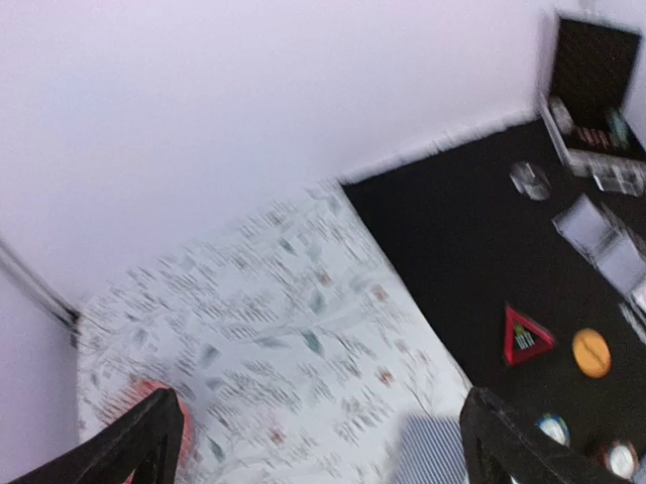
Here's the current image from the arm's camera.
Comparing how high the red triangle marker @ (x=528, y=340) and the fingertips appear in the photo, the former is higher.
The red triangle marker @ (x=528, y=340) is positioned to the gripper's right.
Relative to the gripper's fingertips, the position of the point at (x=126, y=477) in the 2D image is lower.
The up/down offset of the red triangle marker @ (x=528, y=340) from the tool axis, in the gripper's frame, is 6.0 inches down.
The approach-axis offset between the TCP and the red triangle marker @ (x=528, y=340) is 7.0 inches.
